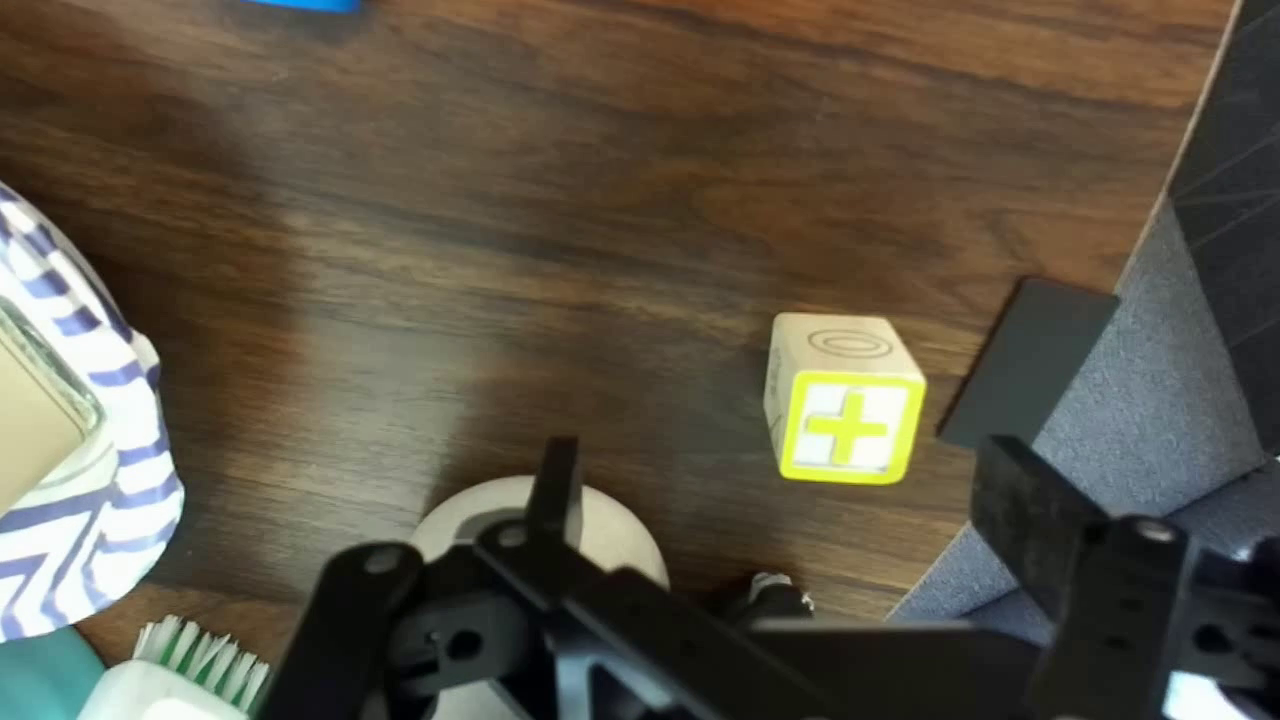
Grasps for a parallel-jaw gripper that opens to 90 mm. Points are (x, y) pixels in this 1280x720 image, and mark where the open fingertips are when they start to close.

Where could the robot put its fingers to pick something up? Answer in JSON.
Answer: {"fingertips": [[726, 374], [928, 378]]}

